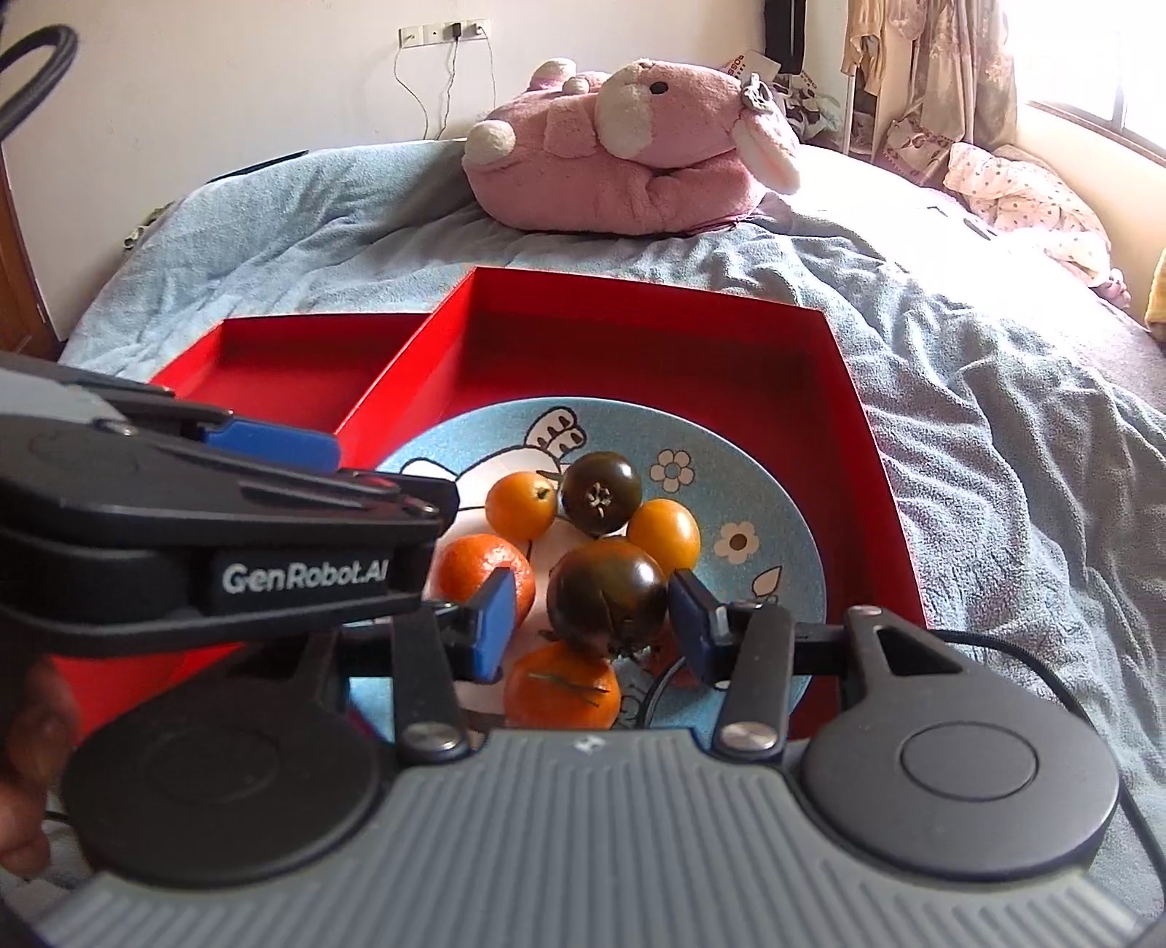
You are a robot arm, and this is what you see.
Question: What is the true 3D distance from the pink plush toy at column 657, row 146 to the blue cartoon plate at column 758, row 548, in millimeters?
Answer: They're about 481 mm apart.

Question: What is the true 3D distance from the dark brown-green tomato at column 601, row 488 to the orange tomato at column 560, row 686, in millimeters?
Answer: They're about 93 mm apart.

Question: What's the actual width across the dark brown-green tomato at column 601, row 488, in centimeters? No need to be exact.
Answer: roughly 4 cm

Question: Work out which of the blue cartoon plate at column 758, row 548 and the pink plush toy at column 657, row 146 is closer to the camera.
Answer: Closer: the blue cartoon plate

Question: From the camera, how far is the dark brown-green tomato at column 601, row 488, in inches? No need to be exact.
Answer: The dark brown-green tomato at column 601, row 488 sits about 9 in away.

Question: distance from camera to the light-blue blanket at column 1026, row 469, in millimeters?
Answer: The light-blue blanket at column 1026, row 469 sits about 290 mm away.

